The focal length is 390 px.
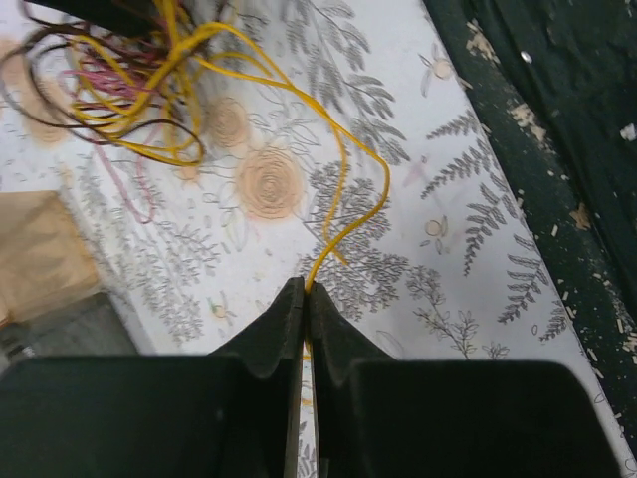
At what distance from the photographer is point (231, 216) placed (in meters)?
0.23

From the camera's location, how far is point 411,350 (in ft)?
0.69

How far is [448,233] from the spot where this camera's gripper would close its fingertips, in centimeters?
8.2

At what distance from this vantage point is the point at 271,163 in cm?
21.3

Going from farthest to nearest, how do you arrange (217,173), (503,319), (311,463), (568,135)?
(311,463), (217,173), (503,319), (568,135)

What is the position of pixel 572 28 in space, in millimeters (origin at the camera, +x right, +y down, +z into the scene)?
(107, -87, 157)

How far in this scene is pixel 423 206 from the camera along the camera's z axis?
0.19m

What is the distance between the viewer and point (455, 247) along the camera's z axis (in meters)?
0.19

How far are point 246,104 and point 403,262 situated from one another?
0.390ft

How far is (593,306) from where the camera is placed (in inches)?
7.05

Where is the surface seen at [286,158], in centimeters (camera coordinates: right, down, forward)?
(-1.3, -4.5, 21.0)

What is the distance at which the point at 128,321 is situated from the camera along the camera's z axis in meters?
0.28

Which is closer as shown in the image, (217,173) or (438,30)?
(438,30)

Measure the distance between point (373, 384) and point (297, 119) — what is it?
187mm

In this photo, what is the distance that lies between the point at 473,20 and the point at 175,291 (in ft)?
0.73

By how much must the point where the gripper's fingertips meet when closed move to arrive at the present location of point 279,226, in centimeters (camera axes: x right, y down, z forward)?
(-1.6, -2.7, 7.0)

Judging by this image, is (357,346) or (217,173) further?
(217,173)

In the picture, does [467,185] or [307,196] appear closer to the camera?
[467,185]

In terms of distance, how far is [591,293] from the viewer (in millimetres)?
178

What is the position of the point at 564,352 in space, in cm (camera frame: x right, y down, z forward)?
(12.0, 5.2, 18.3)

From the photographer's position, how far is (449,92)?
0.18m

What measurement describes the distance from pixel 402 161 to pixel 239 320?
13.6 centimetres

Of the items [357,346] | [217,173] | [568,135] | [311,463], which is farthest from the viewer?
[311,463]

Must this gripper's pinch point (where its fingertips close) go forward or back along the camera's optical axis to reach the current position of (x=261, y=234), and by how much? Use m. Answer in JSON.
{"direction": "forward", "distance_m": 0.075}

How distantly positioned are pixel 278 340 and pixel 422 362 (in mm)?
57

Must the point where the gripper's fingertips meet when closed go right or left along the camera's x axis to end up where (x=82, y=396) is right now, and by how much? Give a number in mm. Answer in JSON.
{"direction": "left", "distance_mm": 17}

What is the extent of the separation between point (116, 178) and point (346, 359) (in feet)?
0.76
